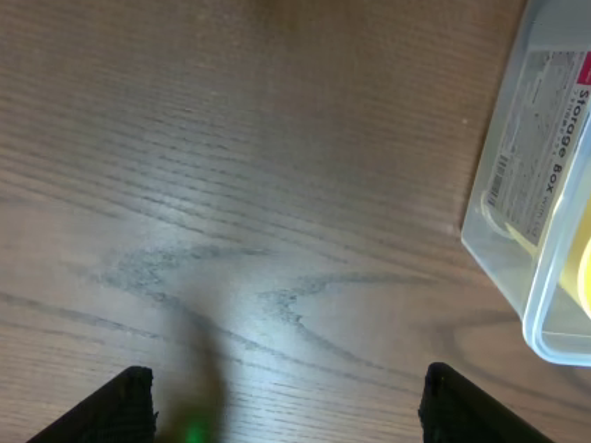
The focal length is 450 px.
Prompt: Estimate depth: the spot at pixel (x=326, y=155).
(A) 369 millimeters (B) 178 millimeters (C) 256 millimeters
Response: (C)

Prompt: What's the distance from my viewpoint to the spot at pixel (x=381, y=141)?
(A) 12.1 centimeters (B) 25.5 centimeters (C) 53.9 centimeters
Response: (B)

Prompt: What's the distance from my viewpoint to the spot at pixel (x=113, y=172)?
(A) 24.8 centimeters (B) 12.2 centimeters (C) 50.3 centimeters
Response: (A)

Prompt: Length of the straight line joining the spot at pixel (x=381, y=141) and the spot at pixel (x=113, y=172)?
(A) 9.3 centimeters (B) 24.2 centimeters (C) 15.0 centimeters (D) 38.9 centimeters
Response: (C)

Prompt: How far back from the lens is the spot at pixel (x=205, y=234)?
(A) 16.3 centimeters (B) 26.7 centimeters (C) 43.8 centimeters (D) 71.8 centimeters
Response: (B)

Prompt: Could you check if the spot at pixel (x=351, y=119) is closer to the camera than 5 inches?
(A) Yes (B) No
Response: (B)

